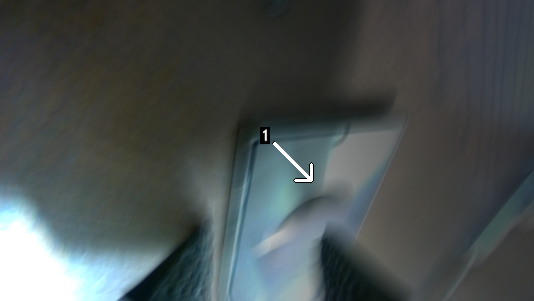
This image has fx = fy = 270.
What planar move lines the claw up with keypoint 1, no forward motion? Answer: 1.7 cm right, 1.8 cm up
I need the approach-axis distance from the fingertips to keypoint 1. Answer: roughly 1.5 cm
